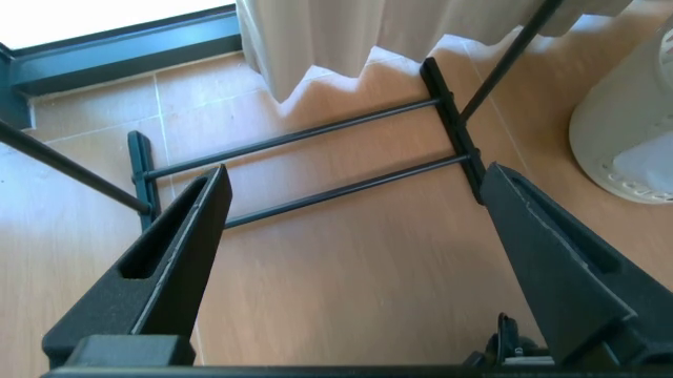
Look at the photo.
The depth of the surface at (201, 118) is 0.881 metres.
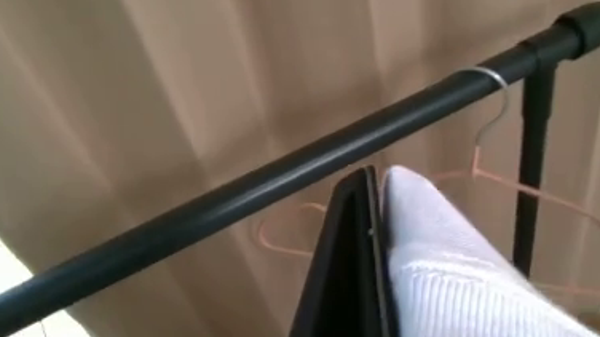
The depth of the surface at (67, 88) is 0.509 metres.
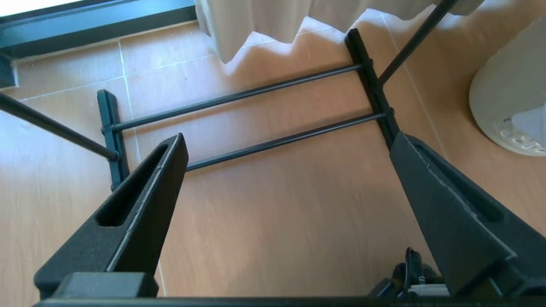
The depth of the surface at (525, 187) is 0.798 metres.
